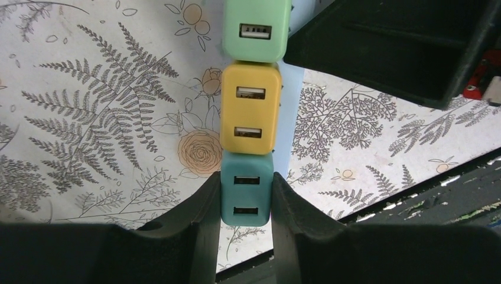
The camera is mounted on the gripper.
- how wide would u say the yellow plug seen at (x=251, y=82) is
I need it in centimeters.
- Roughly 2.4 centimeters.
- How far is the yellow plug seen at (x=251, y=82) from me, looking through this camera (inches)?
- About 4.1 inches from the camera.
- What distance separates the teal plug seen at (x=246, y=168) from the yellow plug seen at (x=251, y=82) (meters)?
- Roughly 0.040 meters.
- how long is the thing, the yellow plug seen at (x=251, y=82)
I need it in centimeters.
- It measures roughly 4.0 centimeters.
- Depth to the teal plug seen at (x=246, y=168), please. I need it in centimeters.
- Maybe 12.0 centimeters.
